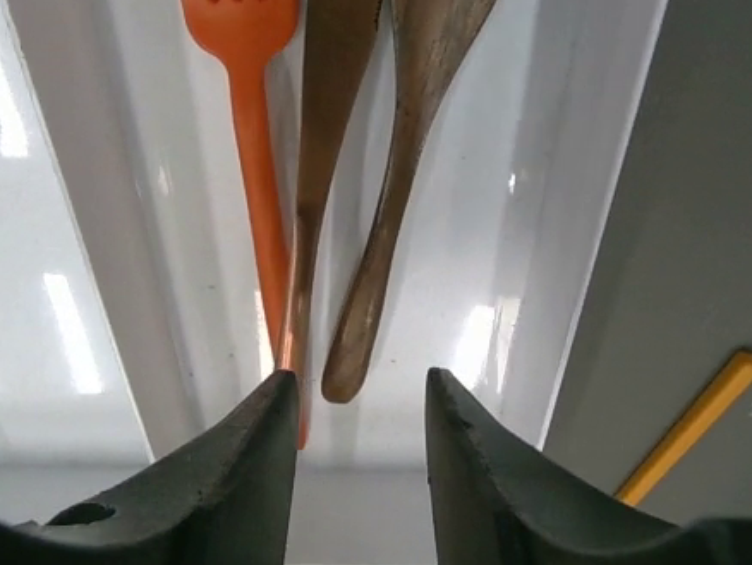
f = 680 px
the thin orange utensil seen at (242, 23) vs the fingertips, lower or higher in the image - Higher.
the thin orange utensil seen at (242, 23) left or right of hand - Left.
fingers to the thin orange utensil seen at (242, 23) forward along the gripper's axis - 47 mm.
